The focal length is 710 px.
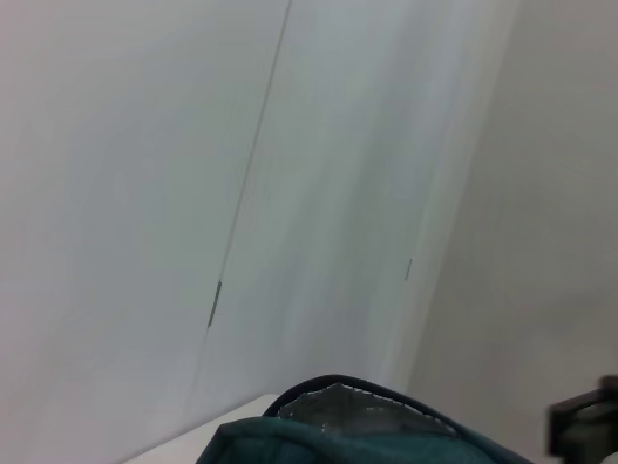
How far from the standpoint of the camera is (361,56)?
0.769m

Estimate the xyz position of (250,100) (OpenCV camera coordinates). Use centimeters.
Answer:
(-4.8, -10.7, 57.7)

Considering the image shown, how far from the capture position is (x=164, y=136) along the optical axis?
0.486 m

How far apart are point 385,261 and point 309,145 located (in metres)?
0.439

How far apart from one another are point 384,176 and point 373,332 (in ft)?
1.026

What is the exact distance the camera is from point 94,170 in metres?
0.431

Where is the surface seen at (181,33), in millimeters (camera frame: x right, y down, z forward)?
(-84, -131, 468)

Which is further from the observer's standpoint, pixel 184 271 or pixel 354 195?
pixel 354 195

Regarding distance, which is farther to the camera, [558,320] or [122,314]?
[558,320]

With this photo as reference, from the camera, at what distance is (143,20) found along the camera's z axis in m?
0.431

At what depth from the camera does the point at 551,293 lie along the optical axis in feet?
4.963

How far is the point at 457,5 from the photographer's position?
105.7cm

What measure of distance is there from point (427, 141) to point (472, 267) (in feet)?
1.679

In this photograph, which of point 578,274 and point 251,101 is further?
point 578,274

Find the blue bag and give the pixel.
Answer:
(362,448)

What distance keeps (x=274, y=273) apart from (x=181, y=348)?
16.1cm

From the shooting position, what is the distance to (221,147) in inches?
21.93

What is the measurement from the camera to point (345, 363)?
1076 mm
